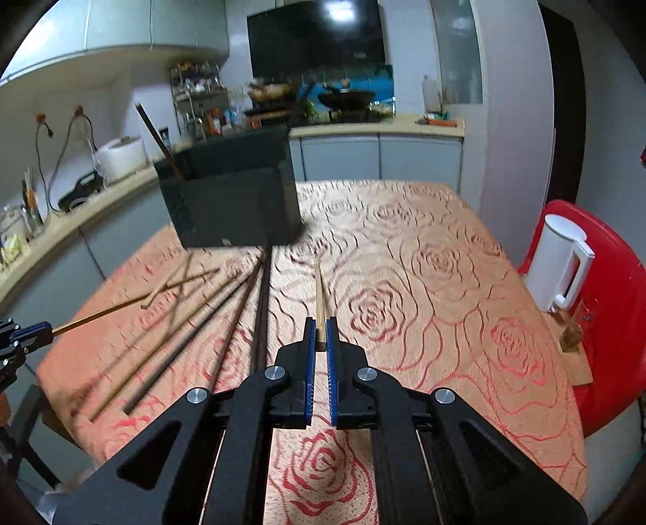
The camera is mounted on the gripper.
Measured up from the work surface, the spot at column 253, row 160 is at 12.1cm.
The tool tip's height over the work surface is 7.3cm.
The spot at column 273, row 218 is 4.5cm above the work surface.
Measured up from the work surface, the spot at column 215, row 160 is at 13.2cm.
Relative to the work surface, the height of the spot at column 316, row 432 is 0.0cm.
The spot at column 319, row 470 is 0.0cm above the work surface.
